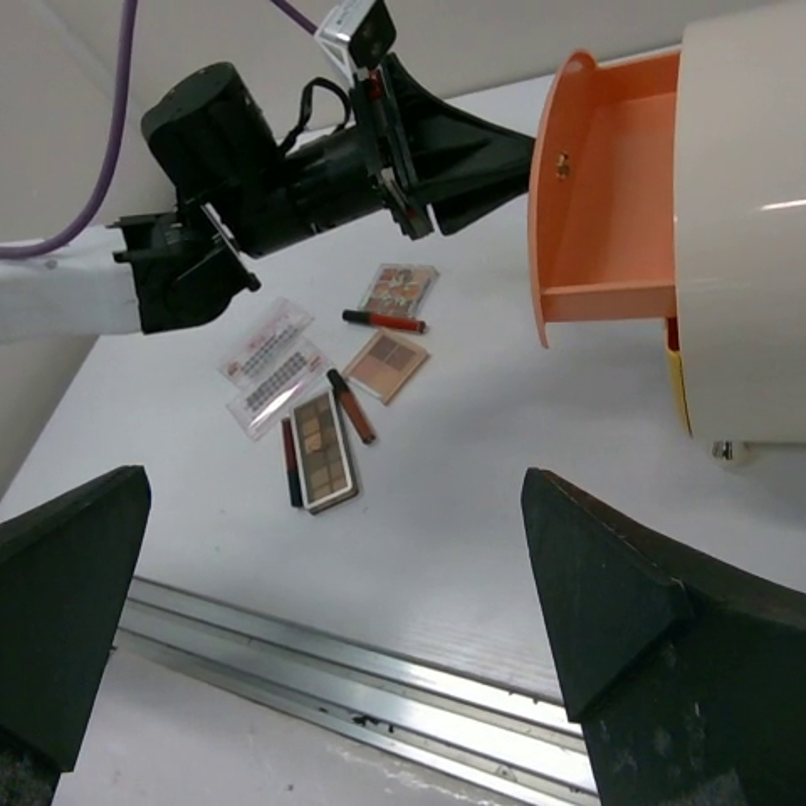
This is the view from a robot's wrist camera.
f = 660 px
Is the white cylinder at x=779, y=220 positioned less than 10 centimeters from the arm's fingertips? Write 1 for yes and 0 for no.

0

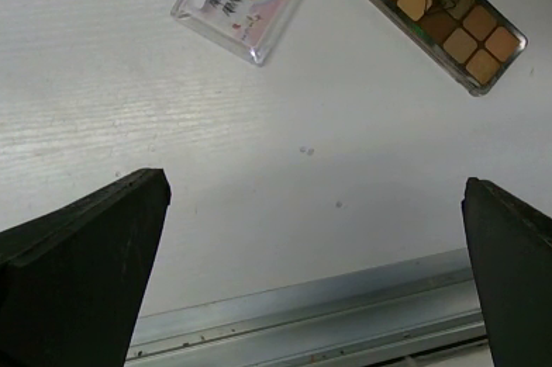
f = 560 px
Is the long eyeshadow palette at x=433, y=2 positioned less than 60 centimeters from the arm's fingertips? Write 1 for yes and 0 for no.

1

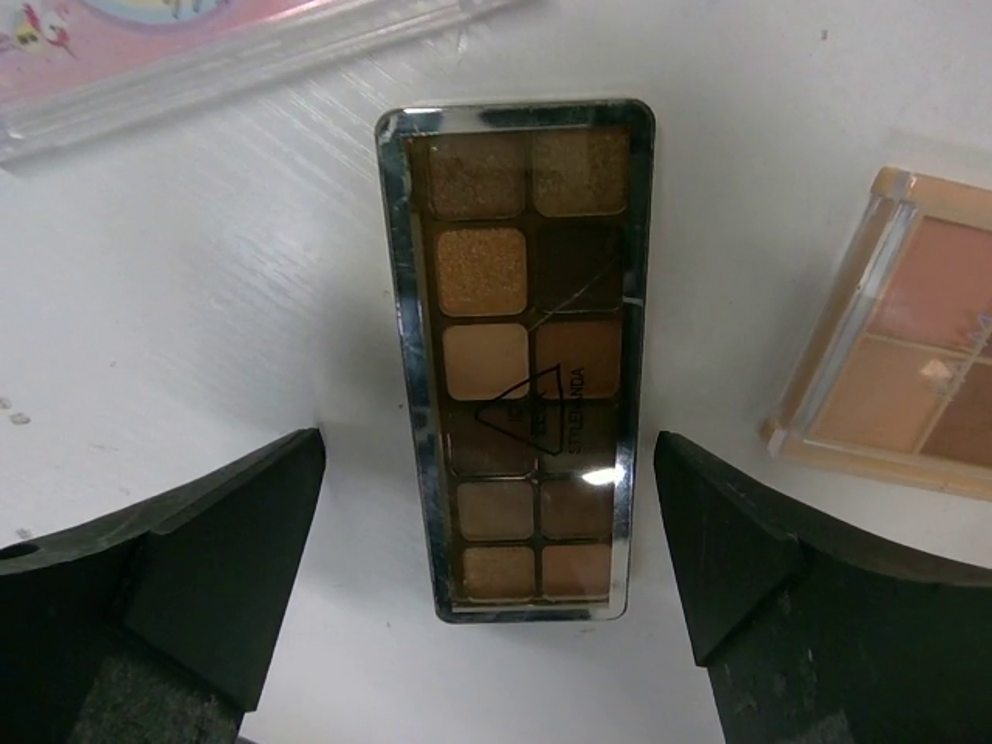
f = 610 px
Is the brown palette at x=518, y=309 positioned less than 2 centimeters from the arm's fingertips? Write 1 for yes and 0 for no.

0

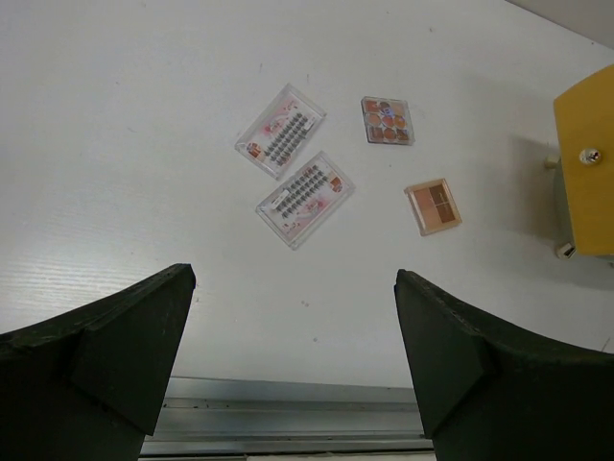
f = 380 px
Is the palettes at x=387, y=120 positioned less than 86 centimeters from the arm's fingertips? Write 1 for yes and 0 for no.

1

